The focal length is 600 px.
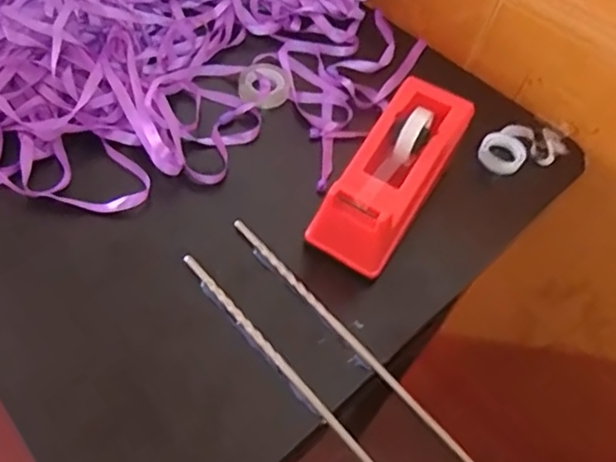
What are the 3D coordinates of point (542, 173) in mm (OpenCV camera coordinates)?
(200, -52, 545)

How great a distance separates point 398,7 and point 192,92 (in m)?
0.28

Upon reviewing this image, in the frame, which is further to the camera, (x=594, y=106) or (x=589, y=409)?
(x=589, y=409)

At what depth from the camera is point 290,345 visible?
0.42 metres

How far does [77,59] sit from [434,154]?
0.33 m

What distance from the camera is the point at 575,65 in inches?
22.54

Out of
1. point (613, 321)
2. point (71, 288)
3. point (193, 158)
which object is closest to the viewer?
point (71, 288)

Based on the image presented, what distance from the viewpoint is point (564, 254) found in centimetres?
72.6

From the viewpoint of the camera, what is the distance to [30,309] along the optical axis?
42.0cm

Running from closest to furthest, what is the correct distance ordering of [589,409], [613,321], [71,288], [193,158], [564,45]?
[71,288]
[193,158]
[564,45]
[613,321]
[589,409]

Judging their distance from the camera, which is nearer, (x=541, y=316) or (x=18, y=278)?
(x=18, y=278)

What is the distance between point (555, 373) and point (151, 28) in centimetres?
71.8

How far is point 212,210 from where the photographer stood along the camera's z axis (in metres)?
0.48

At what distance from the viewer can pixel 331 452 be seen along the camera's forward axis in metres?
0.94

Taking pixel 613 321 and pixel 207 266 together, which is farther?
pixel 613 321

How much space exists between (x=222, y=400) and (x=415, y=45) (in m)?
0.41

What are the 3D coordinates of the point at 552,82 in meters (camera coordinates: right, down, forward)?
(0.231, -0.145, 0.594)

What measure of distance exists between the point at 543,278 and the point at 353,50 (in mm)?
368

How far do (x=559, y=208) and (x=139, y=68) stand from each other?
47.3 centimetres

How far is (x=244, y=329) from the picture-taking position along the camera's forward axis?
0.42m

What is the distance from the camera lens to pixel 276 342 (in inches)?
16.59

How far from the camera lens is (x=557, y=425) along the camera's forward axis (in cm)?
91.4

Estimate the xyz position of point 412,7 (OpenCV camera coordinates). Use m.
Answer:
(0.114, -0.252, 0.664)
